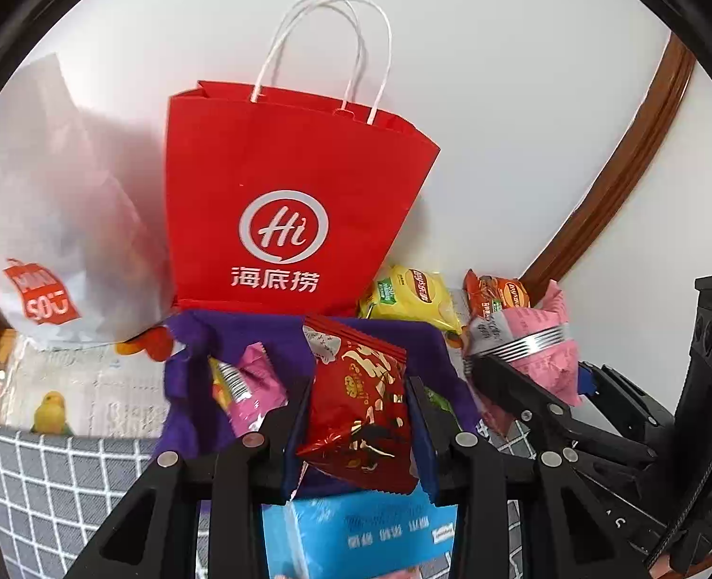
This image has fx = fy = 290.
Tell me the distance between the spot at pixel x=541, y=202 and the spot at pixel x=142, y=180. Answer in centimeters. Tell me briefly. Answer: Looks like 63.1 centimeters.
If I'm looking through this camera, how far away is the spot at pixel x=142, y=180 (centimeters)? Tell me briefly. Answer: Depth: 26.0 centimeters.
Please determine how far apart the spot at pixel x=217, y=369 and the spot at pixel x=225, y=170 are. Answer in centimeters. Tell me briefly. Answer: About 17.0 centimeters apart.
